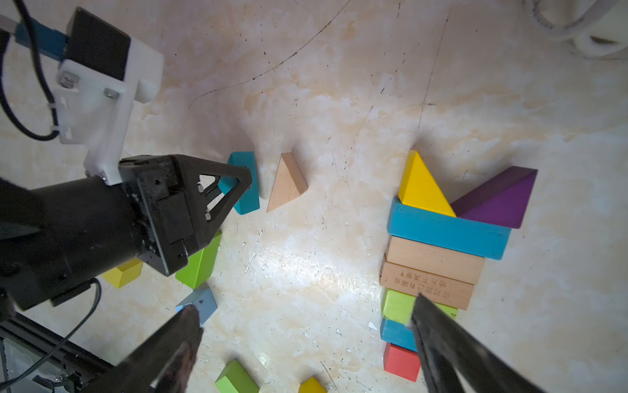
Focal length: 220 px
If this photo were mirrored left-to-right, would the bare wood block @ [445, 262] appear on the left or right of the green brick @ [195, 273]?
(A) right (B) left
(B) left
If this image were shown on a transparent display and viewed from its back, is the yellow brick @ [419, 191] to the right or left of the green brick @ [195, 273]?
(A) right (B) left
(B) left
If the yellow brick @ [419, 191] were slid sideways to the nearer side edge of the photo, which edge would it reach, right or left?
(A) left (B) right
(B) right
